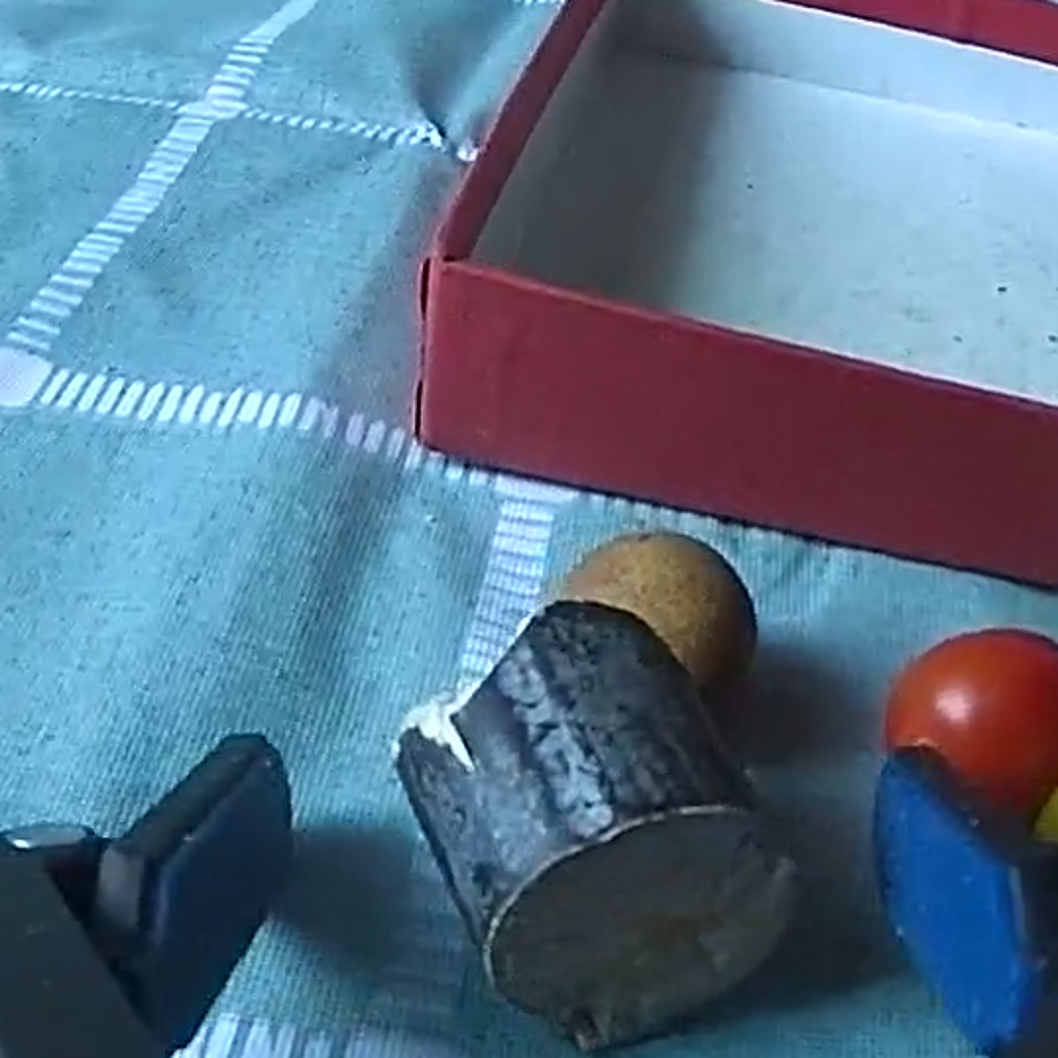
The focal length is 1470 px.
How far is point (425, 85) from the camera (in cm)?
32.9
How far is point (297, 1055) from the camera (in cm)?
13.8
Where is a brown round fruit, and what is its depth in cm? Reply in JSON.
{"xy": [679, 585], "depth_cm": 17.5}
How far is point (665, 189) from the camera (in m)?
0.302
